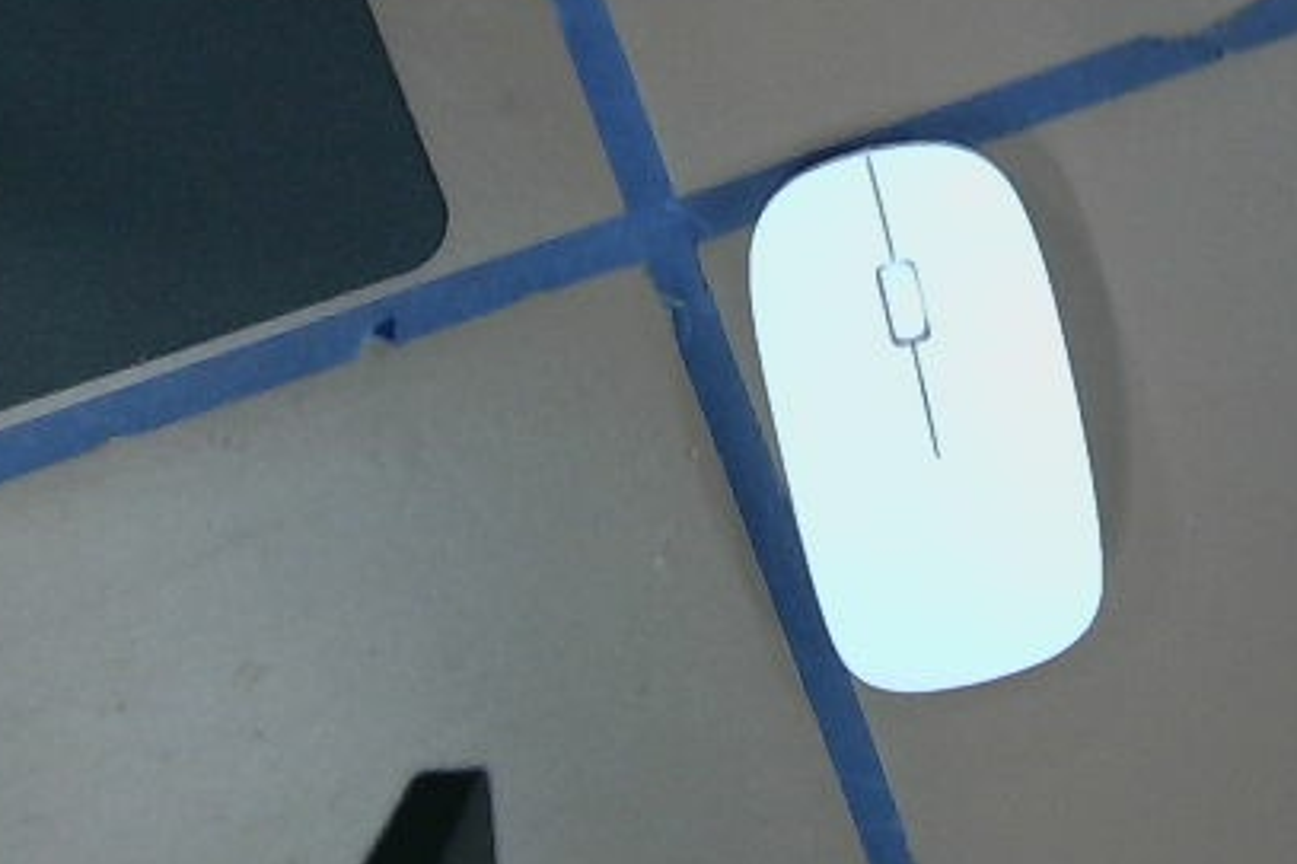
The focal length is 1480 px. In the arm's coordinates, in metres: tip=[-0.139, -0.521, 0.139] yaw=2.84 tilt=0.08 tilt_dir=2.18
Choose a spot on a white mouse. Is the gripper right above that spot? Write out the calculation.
White mouse: pixel (906, 320)
Spot straight below the gripper: (845, 452)
Error right in the image ≈ 0.012 m
Error up in the image ≈ 0.026 m
Image right, in the arm's axes = (cos(yaw), sin(yaw)) = (cos(2.84), sin(2.84)) = (-0.955, 0.297)
Image up, in the arm's axes = (-sin(yaw), cos(yaw)) = (-0.297, -0.955)
Move = error right × image right + error up × image up = 0.012 × (-0.955, 0.297) + 0.026 × (-0.297, -0.955) = (-0.019, -0.021) m
Target = tip + move = (-0.139, -0.521) + (-0.019, -0.021) = (-0.158, -0.542) m
Length of the move = √((-0.019)² + (-0.021)²) = 0.028 m
Lined up (within 0.02 m)? 0.028 ≥ 0.02, so no
